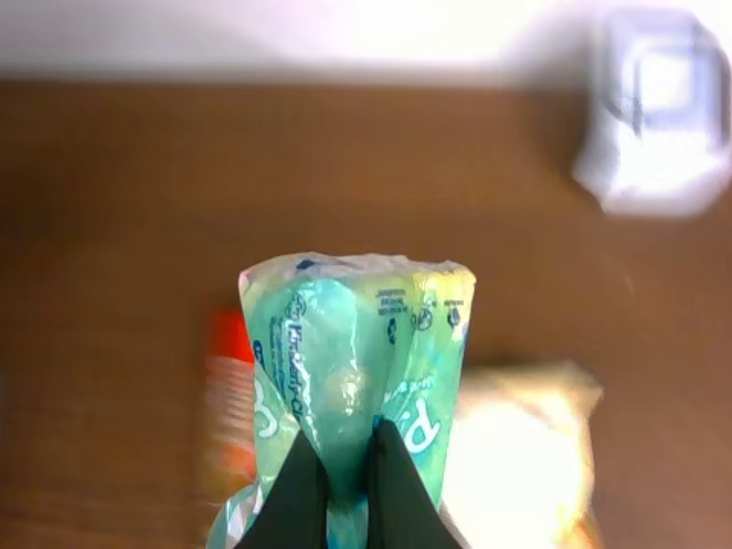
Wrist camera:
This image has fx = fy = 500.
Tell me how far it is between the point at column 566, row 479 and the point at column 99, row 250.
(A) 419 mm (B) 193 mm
(A)
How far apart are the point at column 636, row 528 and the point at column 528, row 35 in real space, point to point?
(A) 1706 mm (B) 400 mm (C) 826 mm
(B)
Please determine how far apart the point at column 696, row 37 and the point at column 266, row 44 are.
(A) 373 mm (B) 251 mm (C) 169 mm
(A)
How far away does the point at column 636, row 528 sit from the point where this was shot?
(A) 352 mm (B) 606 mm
(A)
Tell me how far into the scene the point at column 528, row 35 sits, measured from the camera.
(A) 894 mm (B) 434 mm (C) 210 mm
(B)
